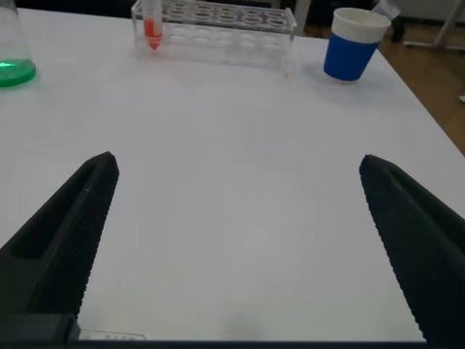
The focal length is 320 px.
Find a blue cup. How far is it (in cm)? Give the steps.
Location: (360, 25)
Edges: (329, 40), (375, 49)
Apparent size = sqrt((375 - 329)^2 + (49 - 40)^2) = 47 px
Physical size ≈ 6.5 cm
Distance = focal length * physical size / apparent size = 320 * 6.5 / 47 = 44.3 cm
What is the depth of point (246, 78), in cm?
47.6
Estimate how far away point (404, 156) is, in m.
0.365
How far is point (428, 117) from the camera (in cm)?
43.2
